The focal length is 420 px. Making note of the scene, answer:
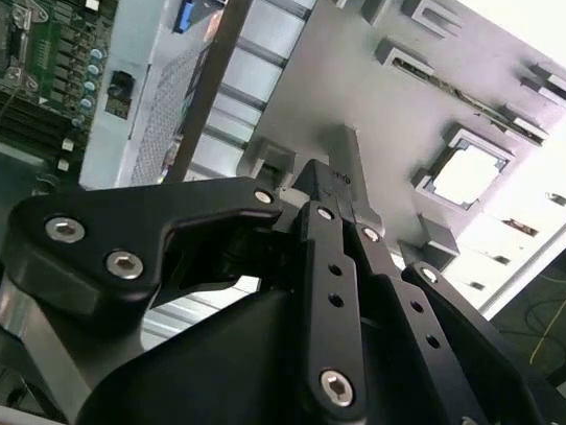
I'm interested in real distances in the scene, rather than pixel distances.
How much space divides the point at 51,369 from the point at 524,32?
0.35m

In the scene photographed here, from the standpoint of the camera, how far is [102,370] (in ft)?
0.22

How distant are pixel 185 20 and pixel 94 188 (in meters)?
0.09

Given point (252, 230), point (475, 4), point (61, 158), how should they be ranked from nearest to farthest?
point (252, 230)
point (475, 4)
point (61, 158)

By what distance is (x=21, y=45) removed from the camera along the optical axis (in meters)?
0.30

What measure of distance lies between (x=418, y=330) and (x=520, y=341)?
73.81 inches

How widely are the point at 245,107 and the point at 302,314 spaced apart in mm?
290

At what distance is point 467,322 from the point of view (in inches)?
4.09

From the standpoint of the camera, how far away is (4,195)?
0.32 metres

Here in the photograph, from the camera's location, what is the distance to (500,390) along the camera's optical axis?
0.300 feet

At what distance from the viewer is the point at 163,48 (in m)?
0.17

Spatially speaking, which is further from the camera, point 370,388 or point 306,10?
point 306,10

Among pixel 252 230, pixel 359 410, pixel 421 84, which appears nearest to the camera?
pixel 359 410

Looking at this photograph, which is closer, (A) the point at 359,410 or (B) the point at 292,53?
(A) the point at 359,410

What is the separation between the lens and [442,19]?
0.28m

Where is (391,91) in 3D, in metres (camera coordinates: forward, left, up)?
(0.324, -0.086, 0.096)

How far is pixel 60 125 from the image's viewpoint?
13.52 inches

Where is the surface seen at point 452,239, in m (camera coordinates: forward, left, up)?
(0.374, -0.155, -0.025)

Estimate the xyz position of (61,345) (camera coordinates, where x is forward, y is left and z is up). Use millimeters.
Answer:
(67, 36, -21)

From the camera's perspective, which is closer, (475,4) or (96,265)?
(96,265)

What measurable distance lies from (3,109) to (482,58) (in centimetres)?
38.2

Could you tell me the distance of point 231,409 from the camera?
6.3cm
